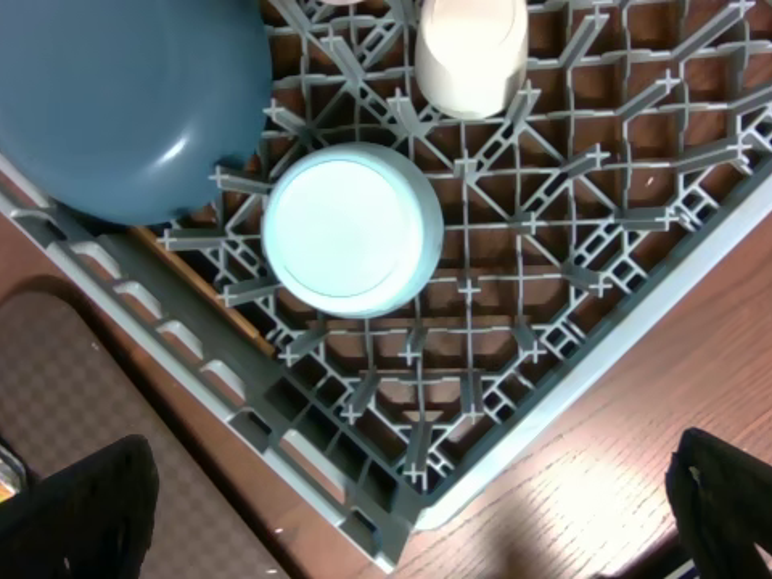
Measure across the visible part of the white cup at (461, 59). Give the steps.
Actual size: about 6.2 cm
Endpoints: (417, 59), (525, 59)
Size in the image = 525 - 417 = 108 px
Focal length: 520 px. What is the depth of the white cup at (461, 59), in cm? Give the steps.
Distance from the camera = focal length * actual size / size in the image = 520 * 6.2 / 108 = 29.9 cm
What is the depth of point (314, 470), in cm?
39.9
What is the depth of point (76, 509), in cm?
7.3
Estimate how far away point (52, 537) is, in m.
0.07
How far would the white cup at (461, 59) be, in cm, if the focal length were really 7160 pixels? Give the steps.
Distance from the camera = focal length * actual size / size in the image = 7160 * 6.2 / 108 = 411.0 cm
